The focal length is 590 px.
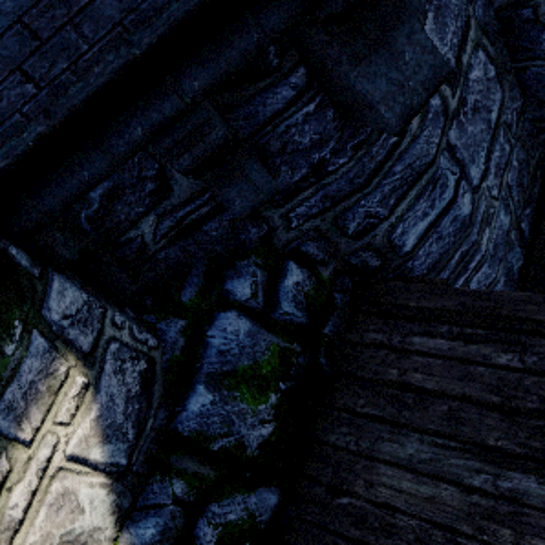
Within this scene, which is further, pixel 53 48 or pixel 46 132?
pixel 46 132

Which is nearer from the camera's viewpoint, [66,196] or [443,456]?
[66,196]

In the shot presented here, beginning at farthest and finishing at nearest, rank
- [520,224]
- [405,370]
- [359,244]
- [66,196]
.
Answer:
[520,224] → [359,244] → [405,370] → [66,196]

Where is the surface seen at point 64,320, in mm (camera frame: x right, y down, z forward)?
(-1054, 240, 2949)

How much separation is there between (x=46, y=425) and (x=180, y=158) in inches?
56.5

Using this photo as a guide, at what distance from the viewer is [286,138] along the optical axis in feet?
11.1

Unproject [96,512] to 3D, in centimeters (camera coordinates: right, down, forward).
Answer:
(-92, 124, 307)

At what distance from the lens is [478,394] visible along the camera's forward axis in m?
3.36

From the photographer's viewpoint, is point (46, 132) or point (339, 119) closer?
point (46, 132)

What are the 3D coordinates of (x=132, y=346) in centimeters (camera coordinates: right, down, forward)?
(-80, 42, 333)

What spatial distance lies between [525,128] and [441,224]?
6.52 ft

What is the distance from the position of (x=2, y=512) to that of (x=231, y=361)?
54.9 inches

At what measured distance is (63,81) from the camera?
230 centimetres

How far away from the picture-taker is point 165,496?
3.26 metres

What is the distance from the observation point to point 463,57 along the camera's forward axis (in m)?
4.43

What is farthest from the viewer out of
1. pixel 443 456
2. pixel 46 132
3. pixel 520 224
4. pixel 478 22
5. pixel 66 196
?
pixel 520 224

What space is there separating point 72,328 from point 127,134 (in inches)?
40.8

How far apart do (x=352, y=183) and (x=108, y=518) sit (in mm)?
2416

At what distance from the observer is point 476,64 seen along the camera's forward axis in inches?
183

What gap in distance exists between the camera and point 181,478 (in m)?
3.31

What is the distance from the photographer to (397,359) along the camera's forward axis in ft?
12.2

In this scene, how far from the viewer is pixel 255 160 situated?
3246 millimetres

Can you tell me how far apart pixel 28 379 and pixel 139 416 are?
2.39 feet
